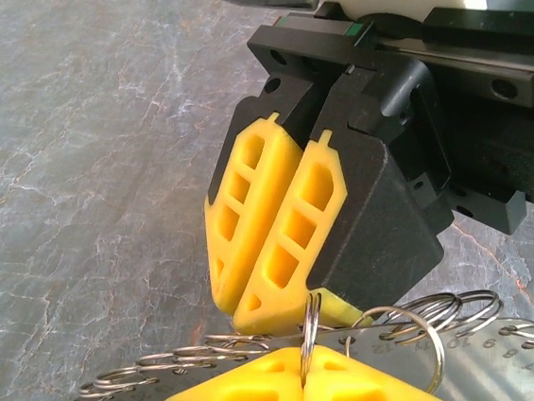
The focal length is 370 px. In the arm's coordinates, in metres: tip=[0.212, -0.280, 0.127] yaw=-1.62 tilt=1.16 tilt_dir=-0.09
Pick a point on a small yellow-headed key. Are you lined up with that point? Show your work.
Small yellow-headed key: at (340, 307)
Spot straight below the gripper: (302, 365)
Error right in the image ≈ 0.009 m
Error up in the image ≈ 0.012 m
Image right, in the arm's axes = (cos(yaw), sin(yaw)) = (cos(-1.62), sin(-1.62)) = (-0.049, -0.999)
Image up, in the arm's axes = (-sin(yaw), cos(yaw)) = (0.999, -0.049)
Move = error right × image right + error up × image up = 0.009 × (-0.049, -0.999) + 0.012 × (0.999, -0.049) = (0.012, -0.010) m
New position = tip + move = (0.212, -0.280) + (0.012, -0.010) = (0.224, -0.290) m
Distance to move = √(0.012² + (-0.010)²) = 0.016 m
Lined up (within 0.02 m)? 0.016 < 0.02, so yes
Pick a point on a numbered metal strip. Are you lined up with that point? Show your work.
Numbered metal strip: at (515, 348)
Spot straight below the gripper: (302, 365)
Error right in the image ≈ 0.067 m
Error up in the image ≈ 0.012 m
Image right, in the arm's axes = (cos(yaw), sin(yaw)) = (cos(-1.62), sin(-1.62)) = (-0.049, -0.999)
Image up, in the arm's axes = (-sin(yaw), cos(yaw)) = (0.999, -0.049)
Move = error right × image right + error up × image up = 0.067 × (-0.049, -0.999) + 0.012 × (0.999, -0.049) = (0.009, -0.068) m
New position = tip + move = (0.212, -0.280) + (0.009, -0.068) = (0.221, -0.348) m
Distance to move = √(0.009² + (-0.068)²) = 0.069 m
Lined up (within 0.02 m)? 0.069 ≥ 0.02, so no
